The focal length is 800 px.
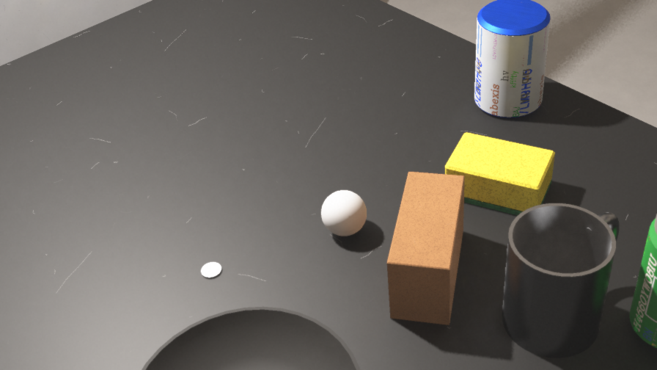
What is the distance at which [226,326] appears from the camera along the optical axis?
0.656 meters

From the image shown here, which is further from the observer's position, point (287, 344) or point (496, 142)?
point (496, 142)

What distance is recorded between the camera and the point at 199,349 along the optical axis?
64.9 centimetres

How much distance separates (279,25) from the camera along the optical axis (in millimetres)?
1076

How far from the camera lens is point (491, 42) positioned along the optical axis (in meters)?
0.821

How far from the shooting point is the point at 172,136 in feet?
2.976

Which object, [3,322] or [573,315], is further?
[3,322]

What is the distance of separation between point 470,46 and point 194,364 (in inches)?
21.61

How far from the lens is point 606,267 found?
58.1cm

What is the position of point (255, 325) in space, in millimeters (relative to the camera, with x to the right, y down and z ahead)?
(-60, 115, 657)

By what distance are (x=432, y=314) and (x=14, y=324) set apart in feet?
1.211

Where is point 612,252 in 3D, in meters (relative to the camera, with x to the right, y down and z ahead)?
(0.208, 0.050, 0.586)

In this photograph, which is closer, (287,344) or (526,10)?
(287,344)

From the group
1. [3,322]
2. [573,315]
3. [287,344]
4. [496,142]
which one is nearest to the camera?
[573,315]

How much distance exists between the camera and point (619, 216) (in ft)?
2.451

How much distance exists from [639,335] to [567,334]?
0.066 m

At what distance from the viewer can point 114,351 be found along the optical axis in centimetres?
68.0

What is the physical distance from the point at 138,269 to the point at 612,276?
42.8 cm

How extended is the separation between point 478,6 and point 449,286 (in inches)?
84.46

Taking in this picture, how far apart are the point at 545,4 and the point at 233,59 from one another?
184.5 centimetres

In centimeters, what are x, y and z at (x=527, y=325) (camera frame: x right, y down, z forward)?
(15.5, 10.9, 62.4)

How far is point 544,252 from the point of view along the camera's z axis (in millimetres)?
663

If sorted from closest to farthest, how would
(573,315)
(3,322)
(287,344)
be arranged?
(573,315) < (287,344) < (3,322)
